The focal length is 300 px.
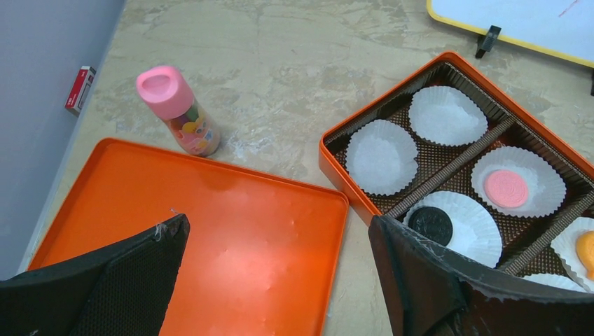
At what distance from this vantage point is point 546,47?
381mm

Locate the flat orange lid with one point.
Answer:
(209, 210)

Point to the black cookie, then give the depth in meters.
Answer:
(431, 223), 0.309 meters

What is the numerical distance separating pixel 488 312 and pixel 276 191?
0.297m

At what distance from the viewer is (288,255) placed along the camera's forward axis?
1.071 ft

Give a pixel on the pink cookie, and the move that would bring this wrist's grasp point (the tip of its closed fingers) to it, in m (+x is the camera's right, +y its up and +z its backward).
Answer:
(506, 188), offset (0.236, 0.005, -0.183)

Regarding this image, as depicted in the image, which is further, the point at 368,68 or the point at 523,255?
the point at 368,68

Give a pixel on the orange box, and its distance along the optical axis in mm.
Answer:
(340, 184), 324 mm

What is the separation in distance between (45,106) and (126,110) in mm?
108

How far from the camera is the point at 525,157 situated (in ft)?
1.082

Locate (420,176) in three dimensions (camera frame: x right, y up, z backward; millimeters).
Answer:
(135, -7, -341)

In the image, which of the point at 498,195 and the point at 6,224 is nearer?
the point at 498,195

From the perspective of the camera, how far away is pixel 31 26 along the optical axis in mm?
380

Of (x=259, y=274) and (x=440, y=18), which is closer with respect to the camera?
(x=259, y=274)

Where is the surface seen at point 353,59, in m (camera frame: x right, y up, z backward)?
(0.073, 0.157, -0.422)

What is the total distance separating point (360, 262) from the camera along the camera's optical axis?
32.2cm

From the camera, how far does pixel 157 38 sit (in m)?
0.451

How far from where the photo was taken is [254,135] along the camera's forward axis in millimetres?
384

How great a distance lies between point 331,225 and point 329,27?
11.61 inches

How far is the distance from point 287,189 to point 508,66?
1.131 ft

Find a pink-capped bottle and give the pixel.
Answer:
(178, 112)

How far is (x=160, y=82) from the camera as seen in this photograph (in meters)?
0.265
